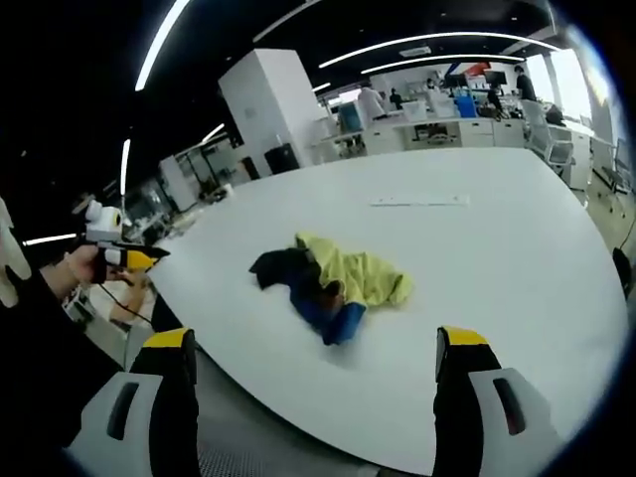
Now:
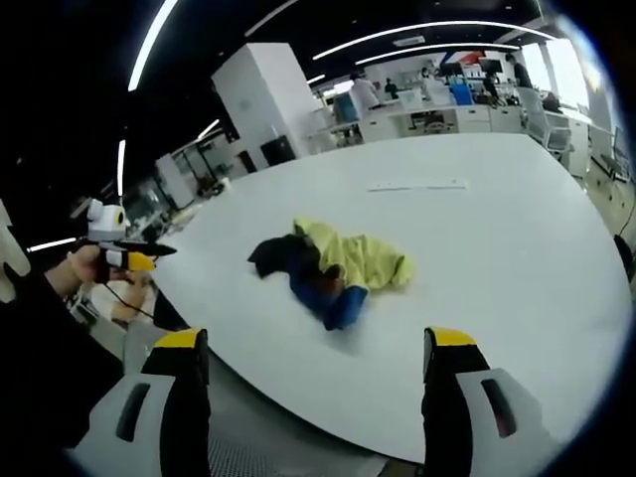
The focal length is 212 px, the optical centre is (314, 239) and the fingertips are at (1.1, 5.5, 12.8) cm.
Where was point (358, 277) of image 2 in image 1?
[357, 293]
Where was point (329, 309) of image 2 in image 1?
[328, 324]
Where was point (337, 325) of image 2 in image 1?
[334, 340]
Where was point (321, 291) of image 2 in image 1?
[321, 306]
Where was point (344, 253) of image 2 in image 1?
[344, 270]
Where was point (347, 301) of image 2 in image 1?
[345, 317]
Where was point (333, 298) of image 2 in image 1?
[333, 313]
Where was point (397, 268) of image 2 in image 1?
[395, 287]
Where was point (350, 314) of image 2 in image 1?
[347, 330]
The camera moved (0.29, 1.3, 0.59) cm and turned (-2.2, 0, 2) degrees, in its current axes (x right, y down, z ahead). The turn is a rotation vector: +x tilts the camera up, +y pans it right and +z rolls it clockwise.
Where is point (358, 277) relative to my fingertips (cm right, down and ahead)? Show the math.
In image 1: (357, 293)
Lens distortion: small
Without the rotation = (357, 293) rotated by (2.2, 0, -2) degrees = (358, 283)
Disparity in y = 283 - 277 = 6 px, too small to triangulate
Depth by eye ≈ 32.7 cm
Right of the camera ≈ 7.0 cm
Down from the camera ≈ 6.1 cm
Offset = (right, down, depth) - fingertips = (7.0, 6.1, 32.7) - (1.1, 5.5, 12.8) = (5.9, 0.6, 19.9) cm
Would the fingertips close on that exact spot? no
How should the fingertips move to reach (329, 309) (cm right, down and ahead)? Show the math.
In image 1: (328, 324)
Lens distortion: small
Without the rotation = (328, 324) rotated by (2.2, 0, -2) degrees = (331, 314)
Disparity in y = 314 - 309 = 5 px, too small to triangulate
Depth by eye ≈ 27.7 cm
Right of the camera ≈ 2.1 cm
Down from the camera ≈ 9.5 cm
Offset = (right, down, depth) - fingertips = (2.1, 9.5, 27.7) - (1.1, 5.5, 12.8) = (1.0, 4.0, 14.9) cm
Would the fingertips close on that exact spot? no
